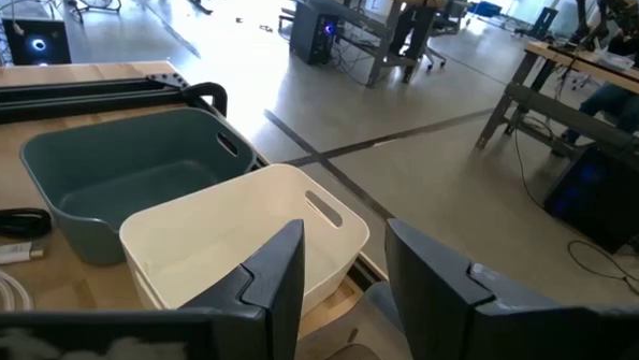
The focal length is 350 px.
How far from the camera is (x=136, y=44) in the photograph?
9.626ft

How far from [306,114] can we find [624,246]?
2250 mm

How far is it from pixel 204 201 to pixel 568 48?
2889 mm

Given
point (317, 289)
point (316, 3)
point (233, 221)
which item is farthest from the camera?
point (316, 3)

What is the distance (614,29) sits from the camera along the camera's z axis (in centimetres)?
244.3

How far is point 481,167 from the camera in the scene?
256.9 cm

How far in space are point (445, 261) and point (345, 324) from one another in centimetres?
24.3

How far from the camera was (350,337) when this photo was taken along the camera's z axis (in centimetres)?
30.3

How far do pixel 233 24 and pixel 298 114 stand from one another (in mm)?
2148

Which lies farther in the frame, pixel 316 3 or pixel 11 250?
pixel 316 3

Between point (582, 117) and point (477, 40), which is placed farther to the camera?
point (477, 40)

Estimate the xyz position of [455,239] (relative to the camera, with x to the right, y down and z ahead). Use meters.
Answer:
(0.726, 0.314, 1.850)

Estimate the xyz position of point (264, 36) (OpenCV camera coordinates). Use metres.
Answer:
(-0.623, -1.639, 3.959)

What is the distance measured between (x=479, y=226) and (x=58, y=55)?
2474mm

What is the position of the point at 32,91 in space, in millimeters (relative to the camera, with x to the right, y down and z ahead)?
(-426, -131, 513)

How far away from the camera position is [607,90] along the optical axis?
2.60 m

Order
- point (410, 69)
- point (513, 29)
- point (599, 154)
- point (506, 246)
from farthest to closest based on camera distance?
1. point (513, 29)
2. point (410, 69)
3. point (599, 154)
4. point (506, 246)

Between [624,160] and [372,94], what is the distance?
1905 millimetres

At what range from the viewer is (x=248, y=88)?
272.8 cm

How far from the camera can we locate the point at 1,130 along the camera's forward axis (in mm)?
459

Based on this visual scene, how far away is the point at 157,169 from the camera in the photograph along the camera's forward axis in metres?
0.45

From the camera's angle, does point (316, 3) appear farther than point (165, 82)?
Yes

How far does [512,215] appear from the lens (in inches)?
84.61
